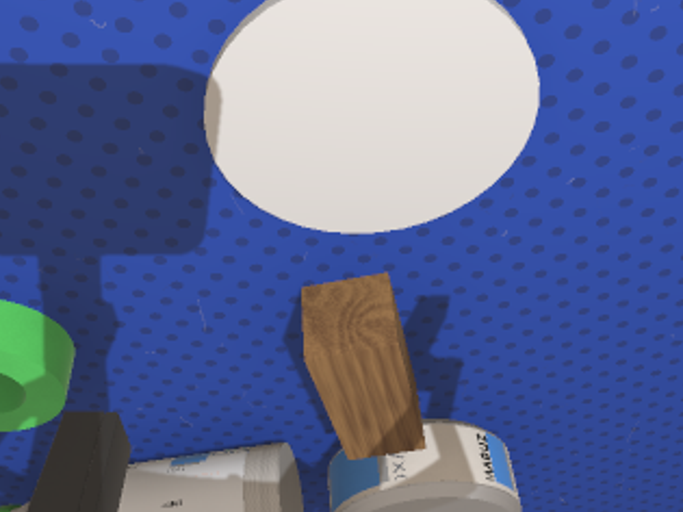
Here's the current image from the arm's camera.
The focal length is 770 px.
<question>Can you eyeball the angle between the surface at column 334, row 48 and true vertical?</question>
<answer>90 deg</answer>
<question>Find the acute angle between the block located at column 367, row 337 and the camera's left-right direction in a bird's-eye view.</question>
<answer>79 deg</answer>
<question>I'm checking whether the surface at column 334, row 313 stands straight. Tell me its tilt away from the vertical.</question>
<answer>0 deg</answer>
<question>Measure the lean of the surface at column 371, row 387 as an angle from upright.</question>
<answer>90 deg</answer>
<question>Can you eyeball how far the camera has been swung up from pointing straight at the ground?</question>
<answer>51 deg</answer>
